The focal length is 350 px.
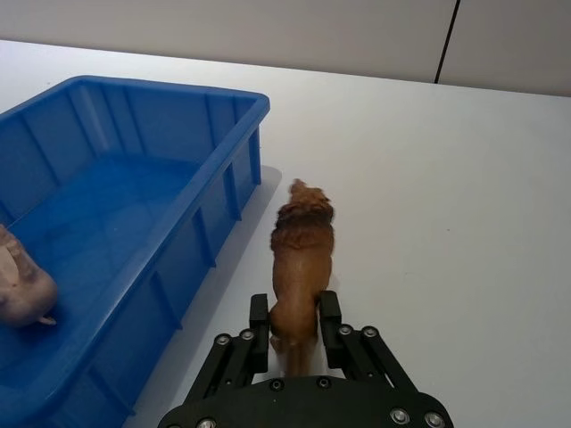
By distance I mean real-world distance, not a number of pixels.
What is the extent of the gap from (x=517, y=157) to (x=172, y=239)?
13.12 inches

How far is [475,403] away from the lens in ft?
0.576

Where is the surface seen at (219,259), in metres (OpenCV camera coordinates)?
(-0.045, 0.031, 0.244)

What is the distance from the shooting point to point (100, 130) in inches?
12.74

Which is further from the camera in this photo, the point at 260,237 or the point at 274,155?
the point at 274,155

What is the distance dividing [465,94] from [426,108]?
0.065m

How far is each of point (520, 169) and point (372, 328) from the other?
0.881 ft

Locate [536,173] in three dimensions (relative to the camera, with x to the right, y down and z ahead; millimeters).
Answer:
(231, -38, 319)

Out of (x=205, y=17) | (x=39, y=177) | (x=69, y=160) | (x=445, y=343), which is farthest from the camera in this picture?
(x=205, y=17)

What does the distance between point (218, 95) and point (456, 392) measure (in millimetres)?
249

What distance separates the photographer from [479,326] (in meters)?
0.206

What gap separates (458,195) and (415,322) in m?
0.138

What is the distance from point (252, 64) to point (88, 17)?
0.274 m

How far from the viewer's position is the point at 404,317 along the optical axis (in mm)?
211

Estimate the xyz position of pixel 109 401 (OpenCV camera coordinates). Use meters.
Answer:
(-0.075, 0.081, 0.150)

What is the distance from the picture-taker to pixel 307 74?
0.483 meters

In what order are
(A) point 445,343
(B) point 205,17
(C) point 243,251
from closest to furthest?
(A) point 445,343
(C) point 243,251
(B) point 205,17

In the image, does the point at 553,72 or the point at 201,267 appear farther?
the point at 553,72

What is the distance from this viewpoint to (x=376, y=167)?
0.328 m

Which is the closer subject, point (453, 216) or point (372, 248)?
point (372, 248)

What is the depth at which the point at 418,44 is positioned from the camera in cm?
44.5

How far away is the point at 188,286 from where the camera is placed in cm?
20.9

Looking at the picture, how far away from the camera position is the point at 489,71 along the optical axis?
44.2 cm
